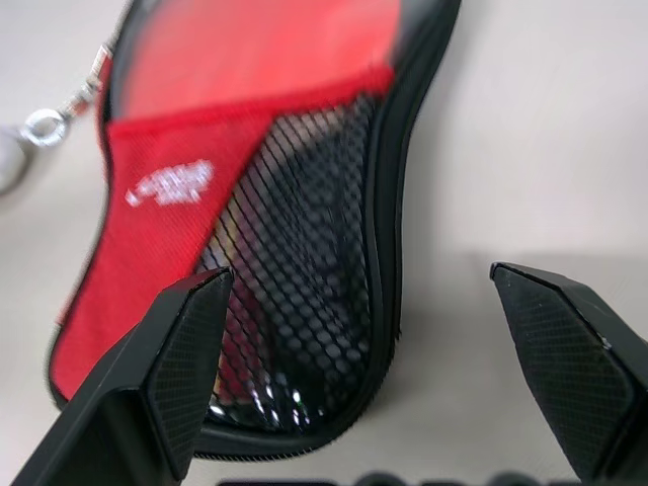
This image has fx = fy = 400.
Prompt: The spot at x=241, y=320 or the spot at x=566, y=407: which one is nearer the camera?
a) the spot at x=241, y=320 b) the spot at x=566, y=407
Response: b

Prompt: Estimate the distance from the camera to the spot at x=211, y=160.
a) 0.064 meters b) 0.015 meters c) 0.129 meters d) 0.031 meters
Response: c

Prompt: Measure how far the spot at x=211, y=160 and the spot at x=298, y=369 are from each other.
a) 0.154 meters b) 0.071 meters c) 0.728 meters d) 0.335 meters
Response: b

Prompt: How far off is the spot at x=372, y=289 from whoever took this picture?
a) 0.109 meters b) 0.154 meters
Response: a

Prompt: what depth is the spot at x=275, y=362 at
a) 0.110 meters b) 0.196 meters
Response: a

